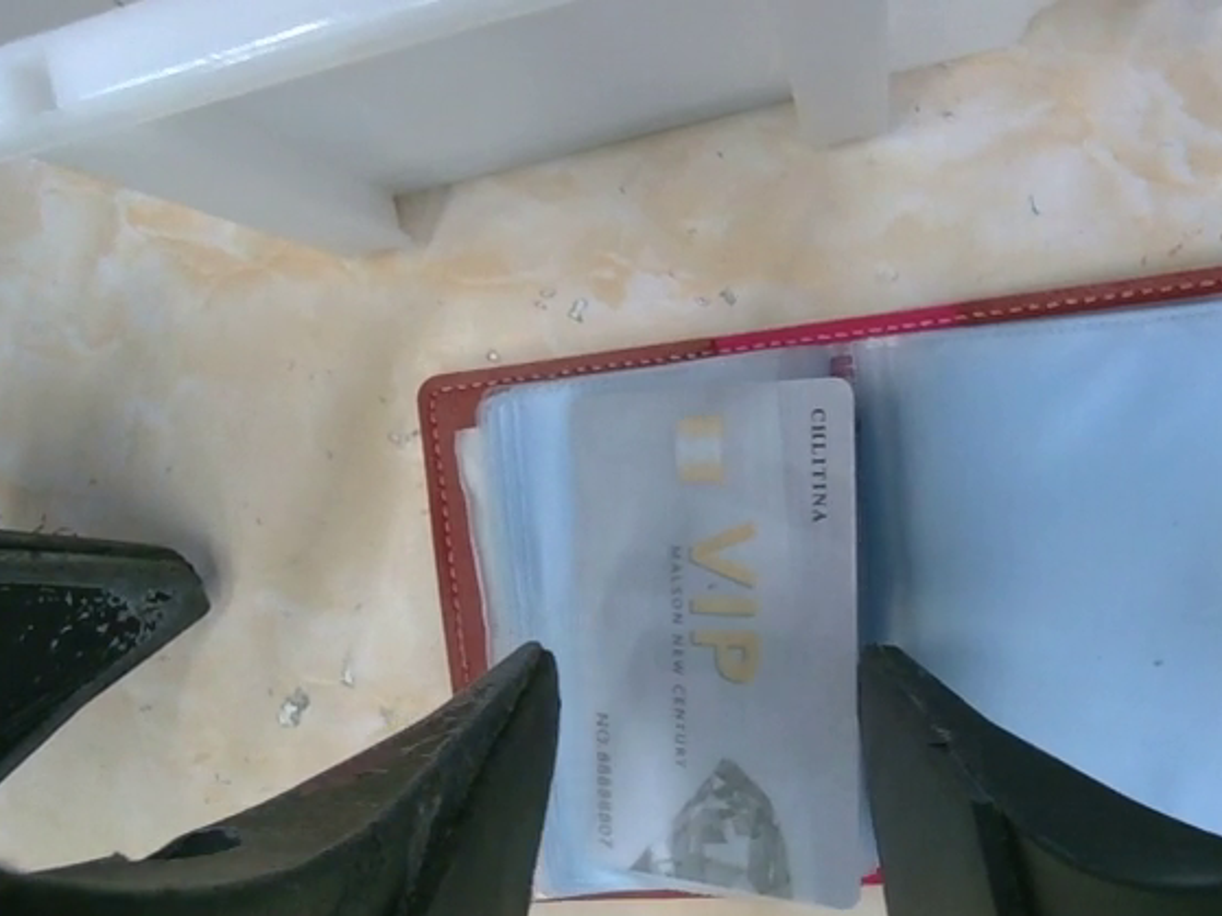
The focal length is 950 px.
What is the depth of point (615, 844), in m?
0.172
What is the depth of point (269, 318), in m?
0.187
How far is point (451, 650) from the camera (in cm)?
18.7
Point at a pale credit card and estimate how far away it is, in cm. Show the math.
Position in the image: (707, 770)
Edges: (698, 390), (708, 890)
Apparent size = sqrt((708 - 698)**2 + (890 - 390)**2) = 500 px
True size ~ 8.7 cm
Depth = focal length * true size / apparent size = 950 * 8.7 / 500 = 16.5 cm
